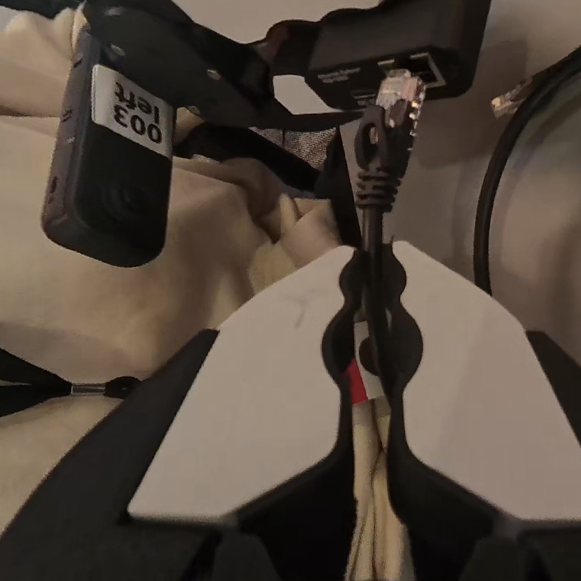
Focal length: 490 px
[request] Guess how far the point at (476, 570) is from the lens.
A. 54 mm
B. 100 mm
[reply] A.
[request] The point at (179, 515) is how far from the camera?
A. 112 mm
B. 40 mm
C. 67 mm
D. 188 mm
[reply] C.
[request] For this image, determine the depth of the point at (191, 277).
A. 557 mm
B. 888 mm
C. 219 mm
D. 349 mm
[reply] D.
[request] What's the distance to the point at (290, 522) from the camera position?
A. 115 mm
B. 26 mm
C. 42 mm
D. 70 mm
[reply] D.
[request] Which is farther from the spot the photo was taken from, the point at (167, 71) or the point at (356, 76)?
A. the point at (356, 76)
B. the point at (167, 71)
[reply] B.
